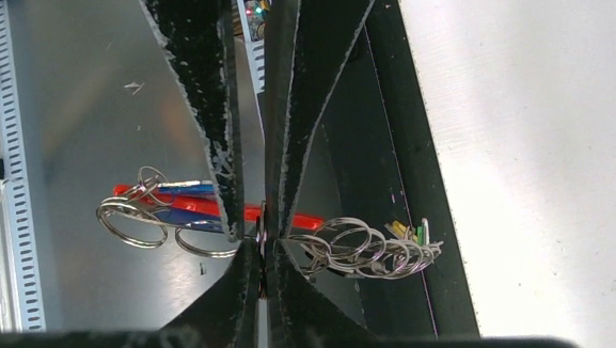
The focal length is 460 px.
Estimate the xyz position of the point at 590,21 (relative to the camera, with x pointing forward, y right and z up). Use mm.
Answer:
(421, 242, 131)

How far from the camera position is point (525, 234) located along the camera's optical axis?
418 millimetres

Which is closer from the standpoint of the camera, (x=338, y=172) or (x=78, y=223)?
(x=338, y=172)

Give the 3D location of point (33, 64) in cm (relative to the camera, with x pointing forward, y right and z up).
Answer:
(59.1, -36.9, 14.8)

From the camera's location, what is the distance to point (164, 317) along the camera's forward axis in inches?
19.95

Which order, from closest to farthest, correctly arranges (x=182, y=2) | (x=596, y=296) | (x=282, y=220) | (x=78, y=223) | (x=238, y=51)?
1. (x=182, y=2)
2. (x=282, y=220)
3. (x=596, y=296)
4. (x=238, y=51)
5. (x=78, y=223)

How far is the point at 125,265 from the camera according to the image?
1.729 ft

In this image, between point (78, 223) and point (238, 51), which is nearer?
point (238, 51)

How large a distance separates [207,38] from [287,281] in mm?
54

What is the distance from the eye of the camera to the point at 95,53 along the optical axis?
22.18 inches

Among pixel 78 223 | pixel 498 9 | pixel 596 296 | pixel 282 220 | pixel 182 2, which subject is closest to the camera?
pixel 182 2

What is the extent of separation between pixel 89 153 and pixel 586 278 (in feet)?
1.775

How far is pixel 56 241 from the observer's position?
1.834 ft

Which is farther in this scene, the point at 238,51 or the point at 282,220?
the point at 238,51

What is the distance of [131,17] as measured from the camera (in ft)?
1.812

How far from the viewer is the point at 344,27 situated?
9.4 centimetres

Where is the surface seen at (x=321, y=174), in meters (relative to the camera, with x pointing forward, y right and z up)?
(0.473, 0.013, -0.001)

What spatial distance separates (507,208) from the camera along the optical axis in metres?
0.424

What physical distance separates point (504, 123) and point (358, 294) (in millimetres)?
207

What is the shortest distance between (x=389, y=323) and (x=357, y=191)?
0.130 metres

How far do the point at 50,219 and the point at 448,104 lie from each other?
49.3 centimetres

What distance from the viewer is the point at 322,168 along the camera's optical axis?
473 millimetres

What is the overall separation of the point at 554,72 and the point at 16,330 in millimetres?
681
